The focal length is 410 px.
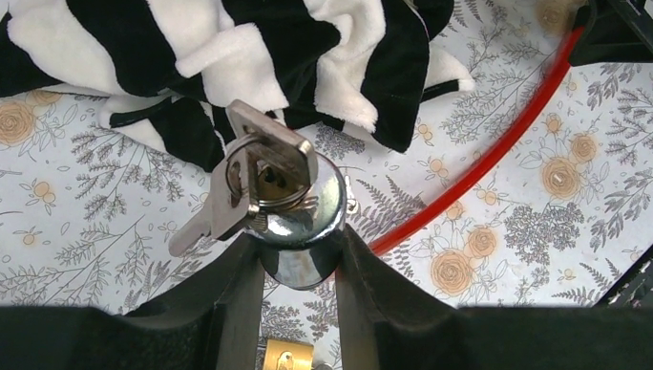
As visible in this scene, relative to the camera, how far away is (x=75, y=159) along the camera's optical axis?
34.2 cm

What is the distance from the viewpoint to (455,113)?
403mm

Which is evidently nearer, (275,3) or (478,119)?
(275,3)

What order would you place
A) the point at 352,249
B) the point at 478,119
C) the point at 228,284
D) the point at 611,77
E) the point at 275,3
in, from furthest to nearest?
the point at 611,77 → the point at 478,119 → the point at 275,3 → the point at 352,249 → the point at 228,284

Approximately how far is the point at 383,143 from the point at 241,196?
25.0 centimetres

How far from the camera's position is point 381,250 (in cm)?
36.0

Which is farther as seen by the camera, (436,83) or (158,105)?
(436,83)

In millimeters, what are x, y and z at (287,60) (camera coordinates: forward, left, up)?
(281, 27, 86)

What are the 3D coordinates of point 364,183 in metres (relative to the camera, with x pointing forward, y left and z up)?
(0.379, -0.034, 0.002)

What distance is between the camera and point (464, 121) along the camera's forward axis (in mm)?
403

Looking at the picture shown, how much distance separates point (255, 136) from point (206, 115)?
9.25 inches

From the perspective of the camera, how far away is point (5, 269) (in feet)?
1.06

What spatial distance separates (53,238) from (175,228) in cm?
9.9

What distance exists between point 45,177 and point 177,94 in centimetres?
13.7

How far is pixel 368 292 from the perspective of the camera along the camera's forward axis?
3.38 inches

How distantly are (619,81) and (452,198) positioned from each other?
231 mm

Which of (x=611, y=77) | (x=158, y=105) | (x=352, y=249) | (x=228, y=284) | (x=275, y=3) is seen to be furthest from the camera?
(x=611, y=77)

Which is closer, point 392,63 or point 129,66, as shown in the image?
point 129,66

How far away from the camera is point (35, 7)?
0.981 feet

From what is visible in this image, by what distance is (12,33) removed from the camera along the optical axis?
0.969ft

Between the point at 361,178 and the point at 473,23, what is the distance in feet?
0.66

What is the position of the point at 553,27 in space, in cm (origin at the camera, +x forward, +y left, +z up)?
(43.3, -23.6, 16.5)

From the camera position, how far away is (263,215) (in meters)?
0.11
